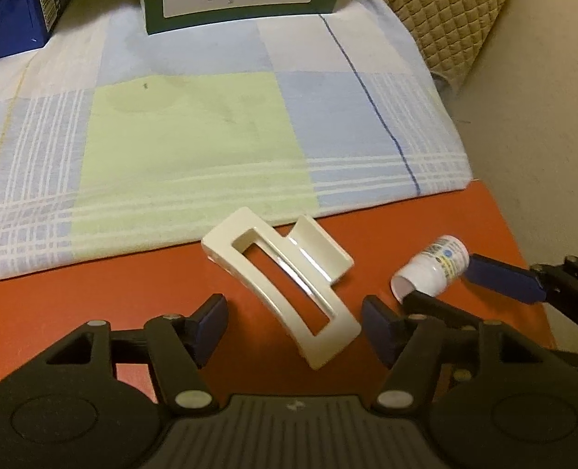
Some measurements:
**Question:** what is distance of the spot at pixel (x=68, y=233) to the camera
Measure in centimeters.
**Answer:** 17.2 centimeters

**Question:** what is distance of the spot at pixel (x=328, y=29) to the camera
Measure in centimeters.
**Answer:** 30.3 centimeters

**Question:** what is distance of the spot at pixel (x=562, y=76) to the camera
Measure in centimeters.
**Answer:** 46.9 centimeters

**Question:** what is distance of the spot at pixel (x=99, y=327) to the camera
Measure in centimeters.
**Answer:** 8.5 centimeters

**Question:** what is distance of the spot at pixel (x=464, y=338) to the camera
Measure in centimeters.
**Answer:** 8.5 centimeters

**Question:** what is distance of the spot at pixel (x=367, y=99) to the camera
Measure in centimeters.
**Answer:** 26.6 centimeters

